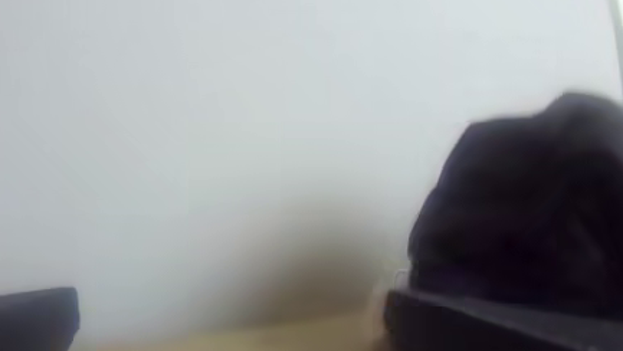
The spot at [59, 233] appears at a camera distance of 67.9 cm.
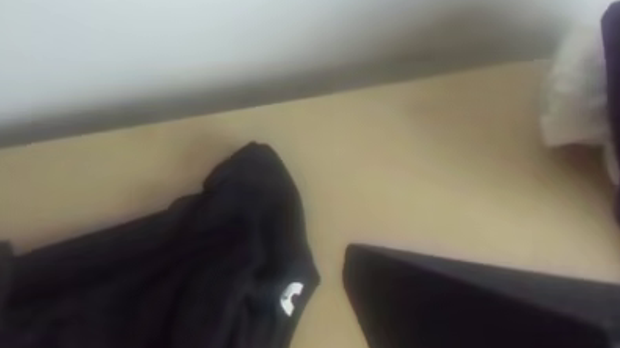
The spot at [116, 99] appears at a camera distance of 73.5 cm.
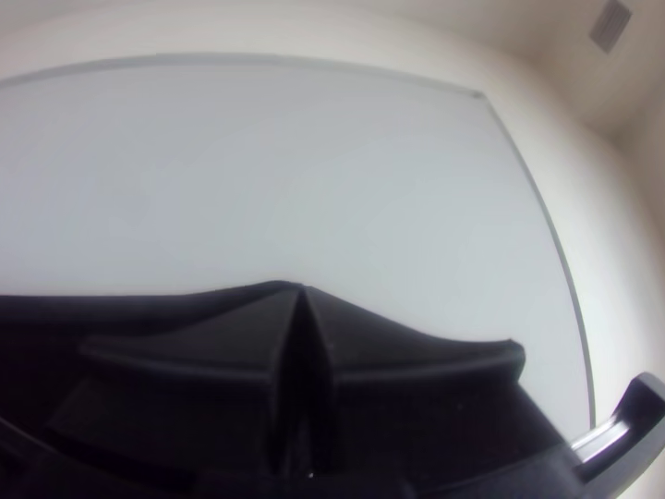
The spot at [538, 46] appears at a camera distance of 89.1 cm.
